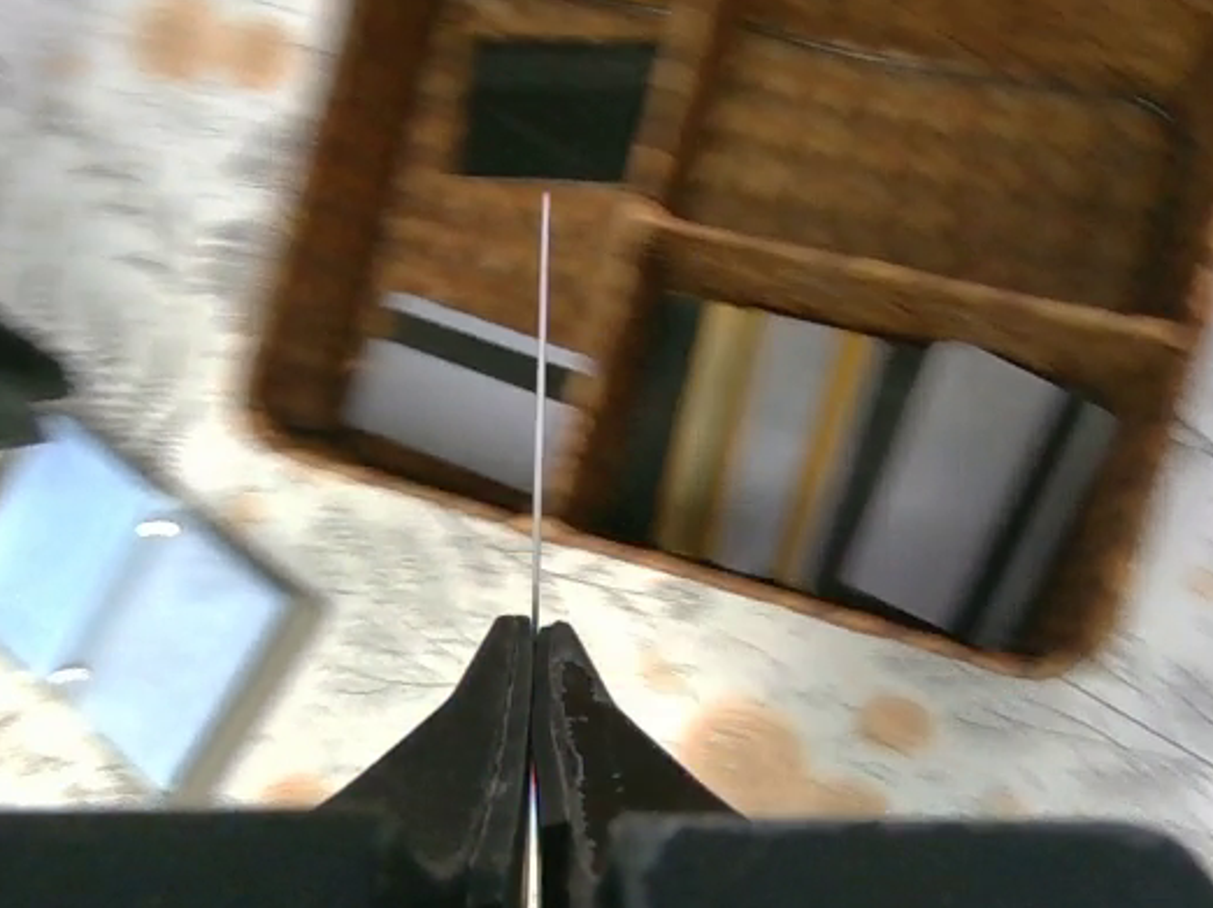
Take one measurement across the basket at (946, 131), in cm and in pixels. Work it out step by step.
True size ~ 26.5 cm
Edge pixels: (333, 93), (1200, 340)
Apparent size = sqrt((1200 - 333)**2 + (340 - 93)**2) = 901 px
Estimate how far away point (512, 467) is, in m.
0.372
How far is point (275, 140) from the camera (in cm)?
39.7
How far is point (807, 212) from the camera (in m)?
0.346
